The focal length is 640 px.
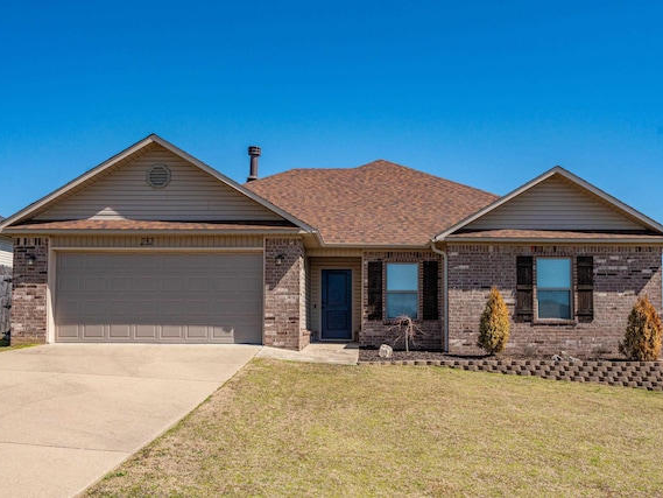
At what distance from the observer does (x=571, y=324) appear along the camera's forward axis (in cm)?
1483

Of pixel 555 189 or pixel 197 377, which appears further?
pixel 555 189

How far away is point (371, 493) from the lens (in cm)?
613

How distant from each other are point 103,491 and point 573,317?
39.4 feet

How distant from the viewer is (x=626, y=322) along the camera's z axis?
582 inches

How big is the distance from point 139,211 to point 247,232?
2662 millimetres

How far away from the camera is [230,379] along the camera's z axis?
10819mm

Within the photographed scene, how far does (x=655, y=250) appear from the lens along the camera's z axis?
14.9 metres

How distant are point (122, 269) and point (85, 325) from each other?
4.92 ft

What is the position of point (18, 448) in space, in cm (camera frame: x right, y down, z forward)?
(-326, 207, 671)

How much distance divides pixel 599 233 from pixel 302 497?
11.5m

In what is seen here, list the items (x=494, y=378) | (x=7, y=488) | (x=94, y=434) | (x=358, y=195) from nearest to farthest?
(x=7, y=488) < (x=94, y=434) < (x=494, y=378) < (x=358, y=195)

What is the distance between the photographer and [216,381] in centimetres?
1060

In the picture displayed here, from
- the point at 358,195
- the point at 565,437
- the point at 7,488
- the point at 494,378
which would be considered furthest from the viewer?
the point at 358,195

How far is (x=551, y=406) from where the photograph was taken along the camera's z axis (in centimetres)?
1068

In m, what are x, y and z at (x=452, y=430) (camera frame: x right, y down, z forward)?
(1.65, 2.47, 8.62)

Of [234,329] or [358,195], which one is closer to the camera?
[234,329]

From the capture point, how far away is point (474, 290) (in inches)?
590

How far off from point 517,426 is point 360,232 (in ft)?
28.4

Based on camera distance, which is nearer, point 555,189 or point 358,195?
point 555,189

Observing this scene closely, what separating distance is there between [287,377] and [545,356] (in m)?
6.71

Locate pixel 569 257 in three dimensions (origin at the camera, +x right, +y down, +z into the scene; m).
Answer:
(5.65, 0.19, 14.99)

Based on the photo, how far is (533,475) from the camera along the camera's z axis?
22.9ft
